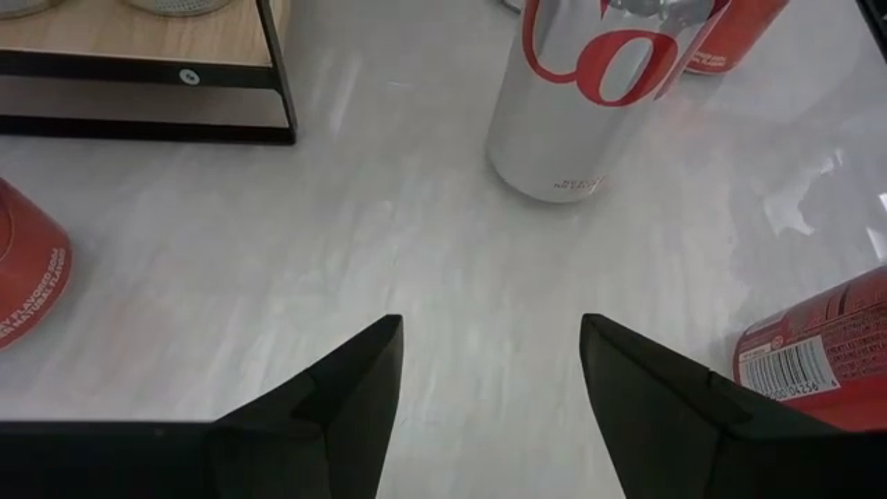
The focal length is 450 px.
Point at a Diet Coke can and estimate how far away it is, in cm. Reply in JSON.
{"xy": [602, 50], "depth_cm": 14.1}
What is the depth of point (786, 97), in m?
0.293
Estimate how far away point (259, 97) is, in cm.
19.5
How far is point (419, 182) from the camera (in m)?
0.220
